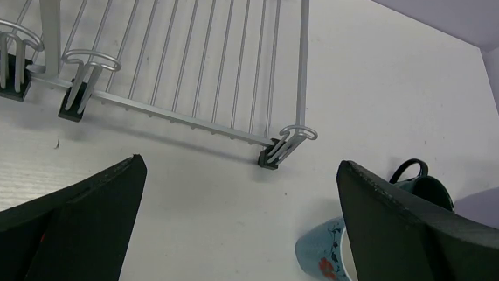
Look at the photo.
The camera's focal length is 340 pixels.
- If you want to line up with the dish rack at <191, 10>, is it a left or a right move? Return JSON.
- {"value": "left"}
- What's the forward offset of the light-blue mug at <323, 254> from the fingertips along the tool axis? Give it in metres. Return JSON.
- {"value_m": 0.049}
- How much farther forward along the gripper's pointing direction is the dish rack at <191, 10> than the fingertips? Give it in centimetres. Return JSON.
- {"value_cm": 35.5}
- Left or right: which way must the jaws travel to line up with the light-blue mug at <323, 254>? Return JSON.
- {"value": "right"}
